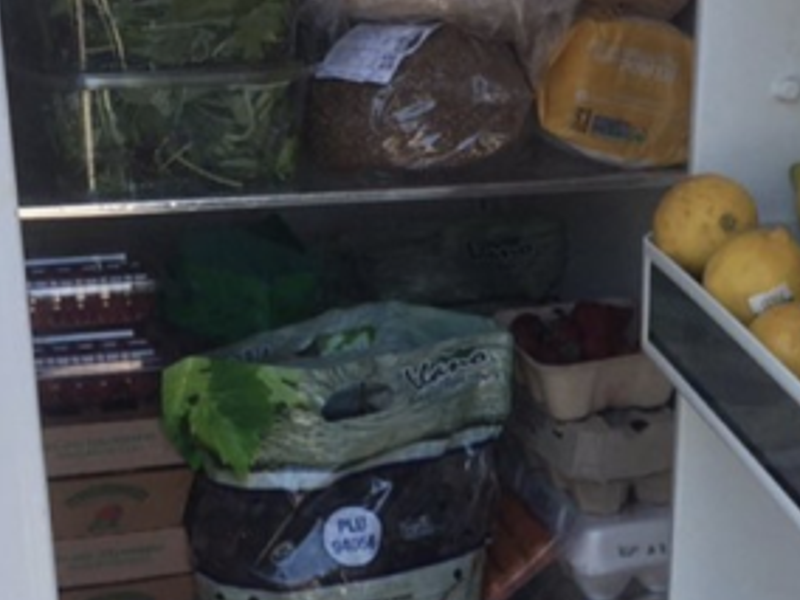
quick q: the leafy green vegetable at (145, 4) under 0.9 metres from the cam? True or false?
=> False
quick q: the plastic produce bag at (339, 390) under 0.8 metres from the cam? True or false?
=> False
quick q: the surface at (376, 167) under 3.6 metres from the cam? True or false?
=> True
quick q: the surface at (356, 342) under 2.4 metres from the cam? True or false?
=> True
quick q: the surface at (654, 559) under 3 metres from the cam? True or false?
=> True
